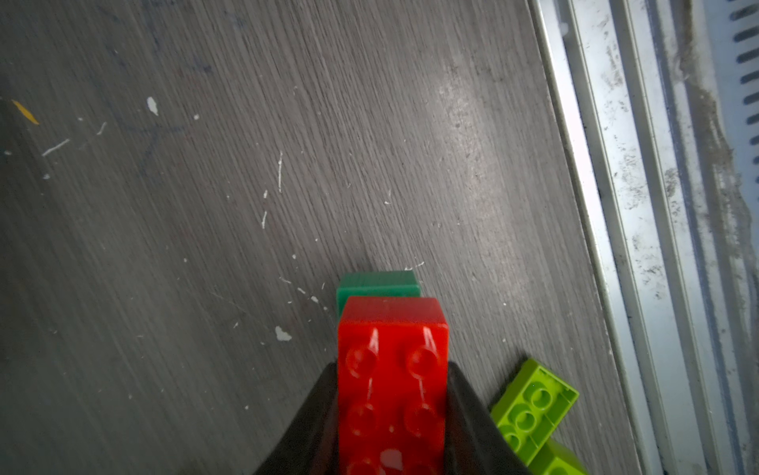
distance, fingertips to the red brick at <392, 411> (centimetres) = 2.5
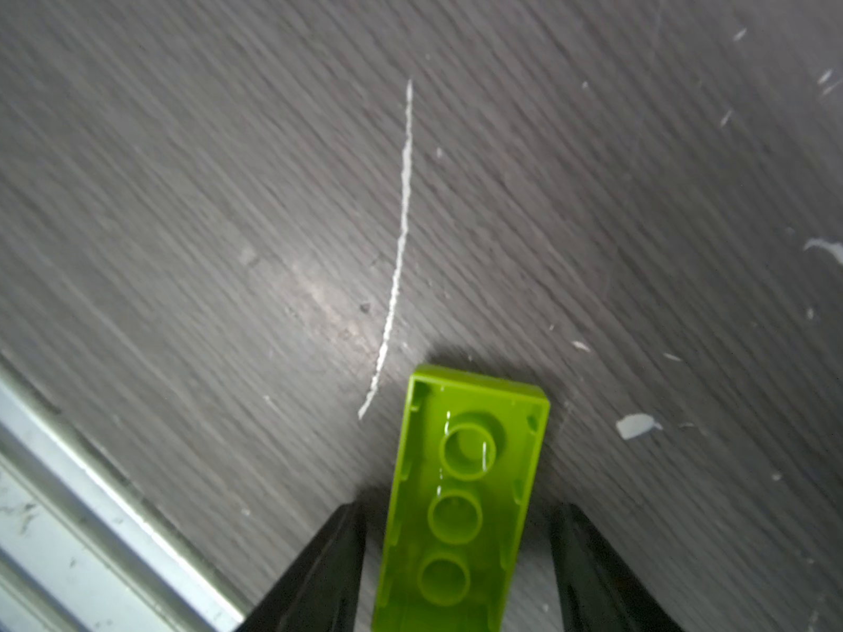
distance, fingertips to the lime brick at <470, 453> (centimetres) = 2.3
